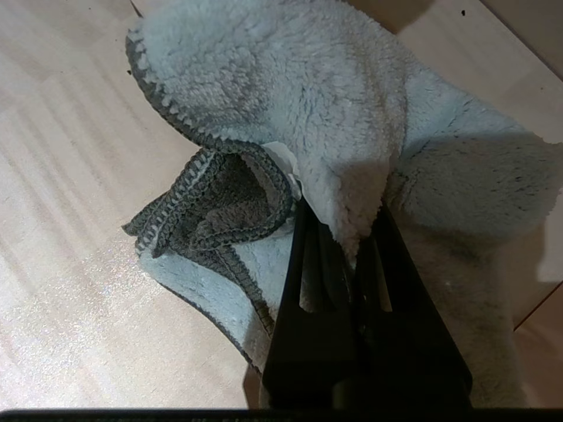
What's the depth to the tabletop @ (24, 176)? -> 17.7 cm
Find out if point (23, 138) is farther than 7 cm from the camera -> yes
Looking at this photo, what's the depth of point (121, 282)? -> 16.6 cm
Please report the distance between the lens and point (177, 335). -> 16.0 cm
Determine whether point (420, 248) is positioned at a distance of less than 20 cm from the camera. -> yes
